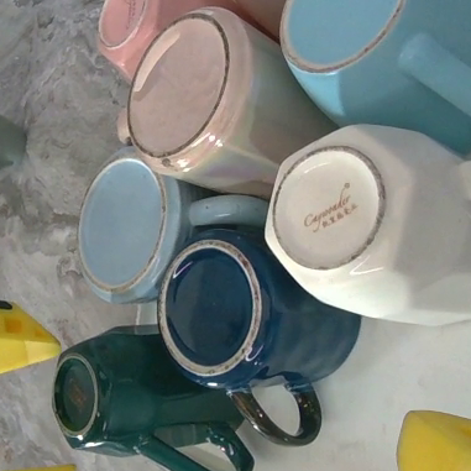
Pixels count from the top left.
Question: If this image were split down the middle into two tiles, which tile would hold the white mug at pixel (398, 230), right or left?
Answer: Right

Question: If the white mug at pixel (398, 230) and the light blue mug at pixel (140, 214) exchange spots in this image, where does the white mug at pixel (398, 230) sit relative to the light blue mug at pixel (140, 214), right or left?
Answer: Left

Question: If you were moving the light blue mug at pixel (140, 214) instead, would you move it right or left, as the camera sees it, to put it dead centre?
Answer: Right

